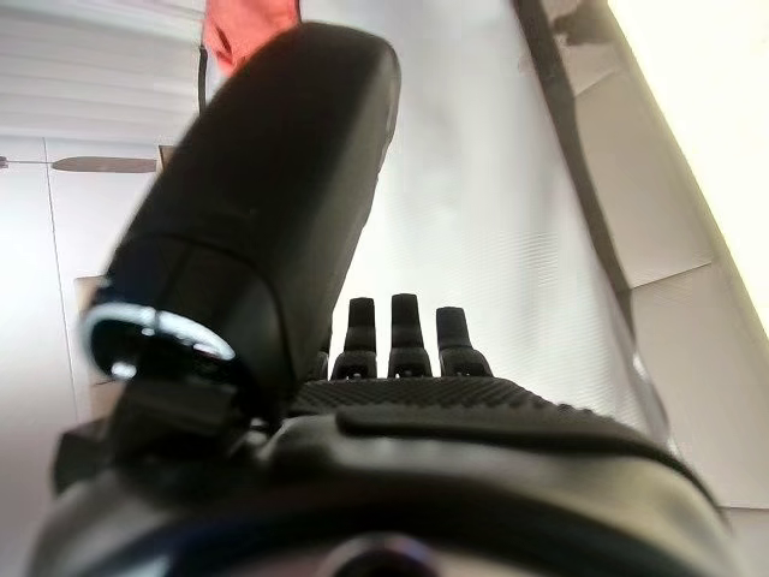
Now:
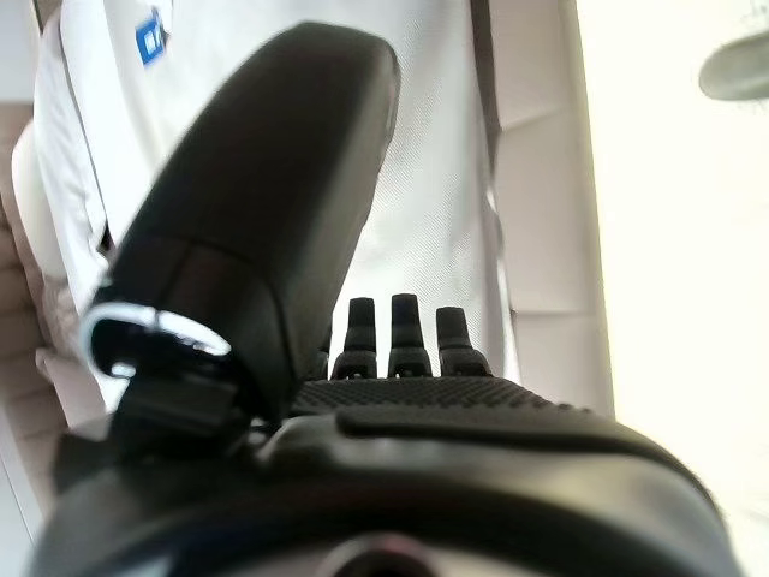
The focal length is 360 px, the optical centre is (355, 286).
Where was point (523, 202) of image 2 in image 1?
[694, 361]
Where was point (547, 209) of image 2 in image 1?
[728, 368]
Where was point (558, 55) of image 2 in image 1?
[689, 205]
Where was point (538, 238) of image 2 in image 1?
[727, 403]
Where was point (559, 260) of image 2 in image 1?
[762, 428]
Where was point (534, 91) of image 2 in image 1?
[673, 244]
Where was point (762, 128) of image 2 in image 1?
out of view
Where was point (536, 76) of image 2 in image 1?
[671, 229]
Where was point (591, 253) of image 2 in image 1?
out of view
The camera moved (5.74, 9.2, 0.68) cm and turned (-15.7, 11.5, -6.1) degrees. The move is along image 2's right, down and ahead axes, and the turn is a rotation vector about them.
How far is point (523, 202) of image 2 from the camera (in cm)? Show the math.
Same point in image 1: (694, 361)
Lens distortion: small
Corrected for the turn = (694, 361) rotated by (15.7, -11.5, 6.1) degrees = (568, 284)
Parallax in y = 284 - 202 = 82 px
Pixels from centre = 284 - 286 = -2 px
Depth = (focal length · move down - pixels from centre · move ahead) / parallax = (360 · 9.2 - (-2) · 0.68) / 82 = (3312 - (-1.36)) / 82 = 3313.36 / 82 = 40.4 cm
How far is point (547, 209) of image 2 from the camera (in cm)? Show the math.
Same point in image 1: (728, 368)
Lens distortion: small
Corrected for the turn = (728, 368) rotated by (15.7, -11.5, 6.1) degrees = (590, 292)
Parallax in y = 292 - 209 = 83 px
Pixels from centre = 292 - 286 = 6 px
Depth = (focal length · move down - pixels from centre · move ahead) / parallax = (360 · 9.2 - 6 · 0.68) / 83 = (3312 - 4.08) / 83 = 3307.92 / 83 = 39.9 cm
